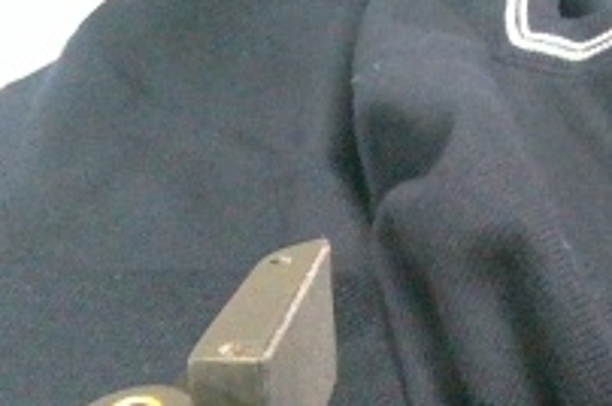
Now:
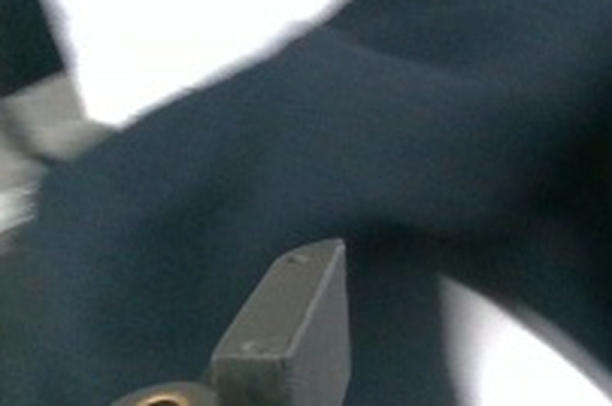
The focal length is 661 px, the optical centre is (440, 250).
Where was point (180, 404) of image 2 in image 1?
on the gripper
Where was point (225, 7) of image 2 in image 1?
out of view
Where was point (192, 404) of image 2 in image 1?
on the gripper
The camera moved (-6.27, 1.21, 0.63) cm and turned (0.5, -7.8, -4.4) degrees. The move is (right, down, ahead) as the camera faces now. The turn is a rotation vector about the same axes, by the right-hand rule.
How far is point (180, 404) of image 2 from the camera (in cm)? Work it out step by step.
In image 1: it moves with the camera, so can't triangulate
Estimated depth ≈ 6.7 cm
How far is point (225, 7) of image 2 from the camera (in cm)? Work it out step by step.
In image 1: out of view, so can't triangulate
Estimated depth ≈ 33.3 cm
